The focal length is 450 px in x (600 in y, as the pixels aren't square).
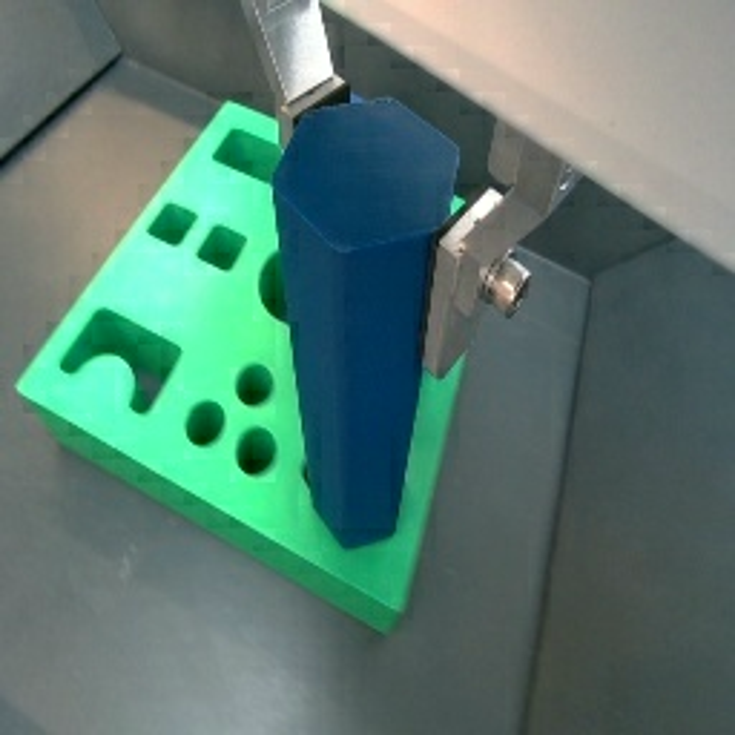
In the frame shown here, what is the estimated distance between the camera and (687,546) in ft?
0.755

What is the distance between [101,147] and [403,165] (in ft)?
1.270

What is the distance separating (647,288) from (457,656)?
246 mm

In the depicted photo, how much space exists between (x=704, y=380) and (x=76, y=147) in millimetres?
509

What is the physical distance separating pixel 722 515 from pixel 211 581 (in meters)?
0.277

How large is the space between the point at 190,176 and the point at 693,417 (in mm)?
351

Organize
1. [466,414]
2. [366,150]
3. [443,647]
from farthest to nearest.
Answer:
[466,414] → [443,647] → [366,150]

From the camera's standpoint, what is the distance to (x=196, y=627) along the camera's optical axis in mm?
250

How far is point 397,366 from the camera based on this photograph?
0.143 meters

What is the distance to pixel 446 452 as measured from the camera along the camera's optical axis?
30.8 centimetres

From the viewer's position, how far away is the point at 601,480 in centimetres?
28.2

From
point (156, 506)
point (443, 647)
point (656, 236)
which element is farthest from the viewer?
point (656, 236)

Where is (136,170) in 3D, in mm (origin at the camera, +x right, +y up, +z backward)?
(-199, 132, -396)

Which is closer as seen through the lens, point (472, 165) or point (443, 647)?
point (443, 647)

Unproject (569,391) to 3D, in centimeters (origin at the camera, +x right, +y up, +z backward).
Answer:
(15.9, -1.4, -33.7)

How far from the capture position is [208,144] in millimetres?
343

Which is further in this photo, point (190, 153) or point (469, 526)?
point (190, 153)

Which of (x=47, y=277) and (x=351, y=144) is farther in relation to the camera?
(x=47, y=277)

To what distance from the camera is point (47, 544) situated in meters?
0.262

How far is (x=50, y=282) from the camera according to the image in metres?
0.339

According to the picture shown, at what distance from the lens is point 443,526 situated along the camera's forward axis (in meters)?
0.286

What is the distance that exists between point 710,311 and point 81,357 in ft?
1.312

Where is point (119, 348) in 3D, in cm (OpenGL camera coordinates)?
(-16.1, 0.9, -29.9)
